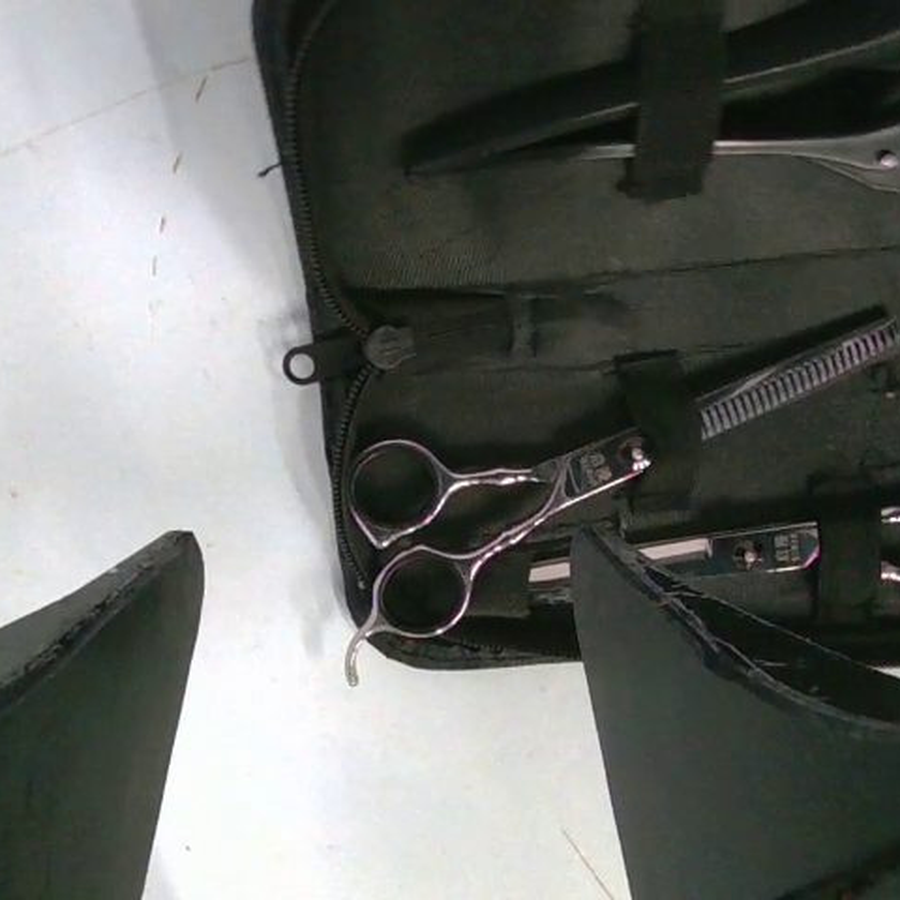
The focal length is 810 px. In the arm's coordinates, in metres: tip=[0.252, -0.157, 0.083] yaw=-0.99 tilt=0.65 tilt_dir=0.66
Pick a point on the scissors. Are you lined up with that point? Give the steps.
Scissors: at (582, 473)
Spot straight below the gripper: (401, 466)
Error right in the image ≈ 0.047 m
Error up in the image ≈ -0.001 m
Image right, in the arm's axes = (cos(yaw), sin(yaw)) = (cos(-0.99), sin(-0.99)) = (0.549, -0.836)
Image up, in the arm's axes = (-sin(yaw), cos(yaw)) = (0.836, 0.549)
Move = error right × image right + error up × image up = 0.047 × (0.549, -0.836) + (-0.001) × (0.836, 0.549) = (0.025, -0.040) m
Target = tip + move = (0.252, -0.157) + (0.025, -0.040) = (0.277, -0.197) m
Length of the move = √(0.025² + (-0.040)²) = 0.047 m
Lined up (within 0.02 m)? 0.047 ≥ 0.02, so no
